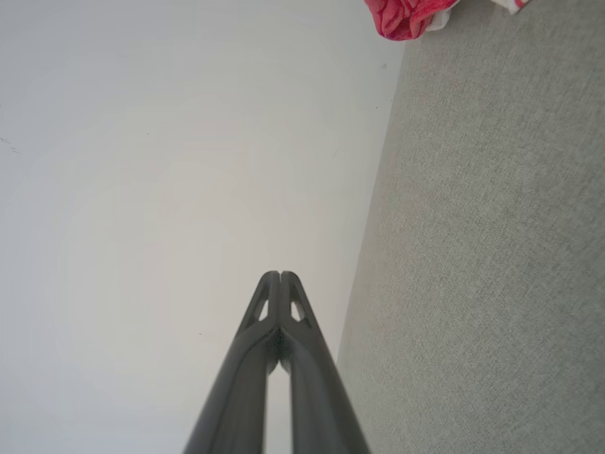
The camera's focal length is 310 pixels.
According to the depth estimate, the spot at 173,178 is 60.7 centimetres from the camera.
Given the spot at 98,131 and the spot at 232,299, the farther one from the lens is the spot at 232,299.
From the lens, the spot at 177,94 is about 54.8 centimetres away.
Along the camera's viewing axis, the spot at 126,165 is 58.3 centimetres out.
